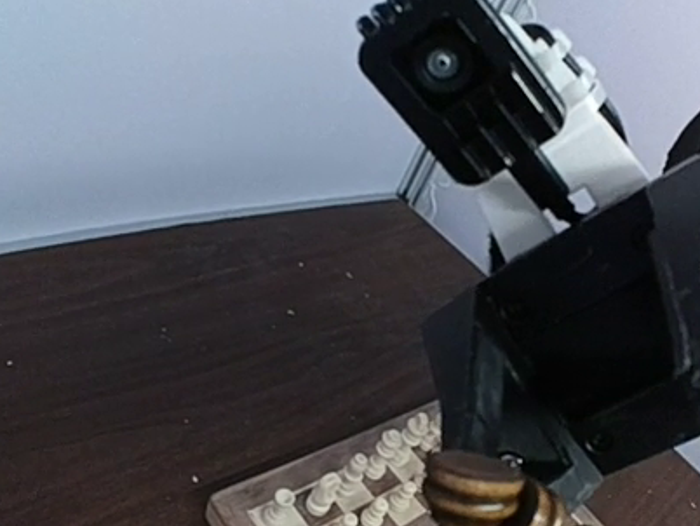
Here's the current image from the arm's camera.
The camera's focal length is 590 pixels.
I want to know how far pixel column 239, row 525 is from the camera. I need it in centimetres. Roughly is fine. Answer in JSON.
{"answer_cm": 36}
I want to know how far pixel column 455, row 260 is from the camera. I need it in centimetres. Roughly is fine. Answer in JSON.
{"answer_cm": 81}
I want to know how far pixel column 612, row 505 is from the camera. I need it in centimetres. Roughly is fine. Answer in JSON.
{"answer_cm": 52}
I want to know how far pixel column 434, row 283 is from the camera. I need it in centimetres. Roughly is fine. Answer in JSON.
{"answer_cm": 74}
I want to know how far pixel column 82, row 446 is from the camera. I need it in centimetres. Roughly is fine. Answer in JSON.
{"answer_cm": 39}
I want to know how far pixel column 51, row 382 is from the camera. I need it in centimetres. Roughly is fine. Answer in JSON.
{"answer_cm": 42}
